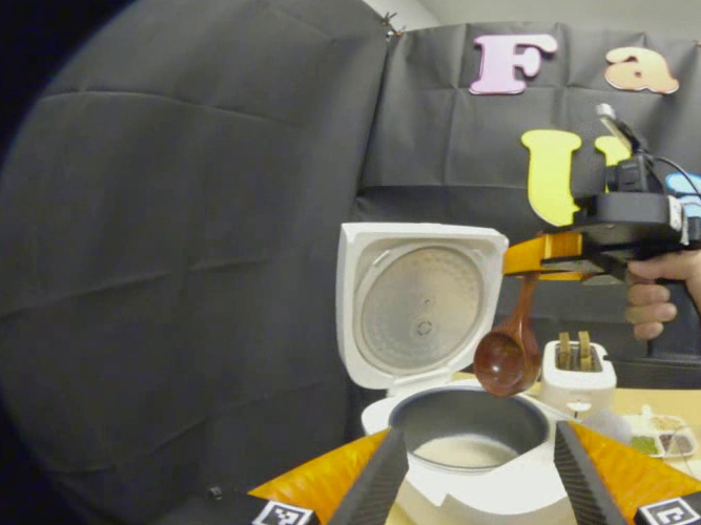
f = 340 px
the surface at x=581, y=176 rearward offset from the rice cooker at x=474, y=470 = 49 centimetres
farther target (the surface at x=210, y=260, the surface at x=503, y=134) = the surface at x=503, y=134
direct distance the rice cooker at x=474, y=470–the surface at x=523, y=205 = 82 centimetres
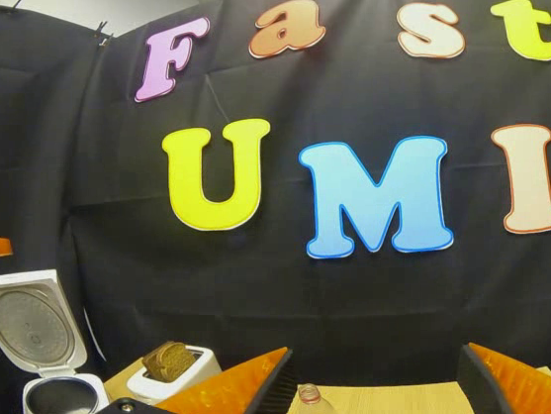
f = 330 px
the surface at x=159, y=160 rearward offset from the surface at x=406, y=330 = 23 centimetres
direct distance the surface at x=262, y=223–the surface at x=407, y=267 = 36 centimetres
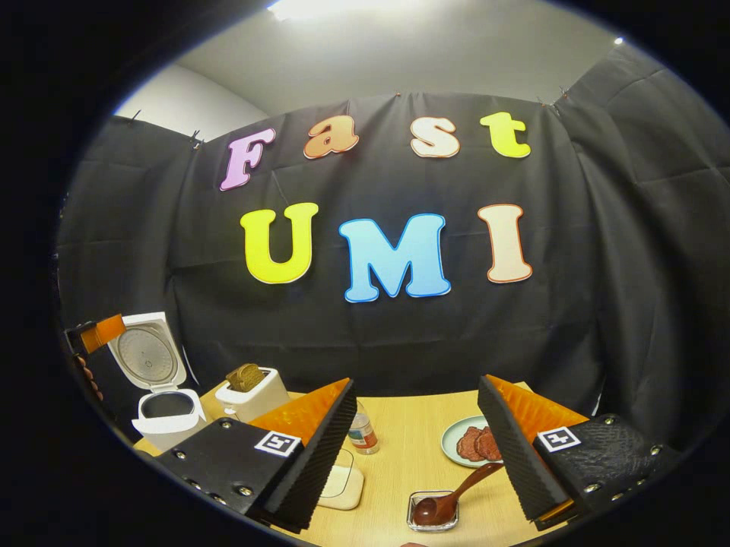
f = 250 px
the white toaster at x=254, y=395 rearward offset from the small bottle at x=360, y=432 = 8 centimetres
direct distance the surface at x=477, y=141–the surface at x=598, y=221 = 58 centimetres
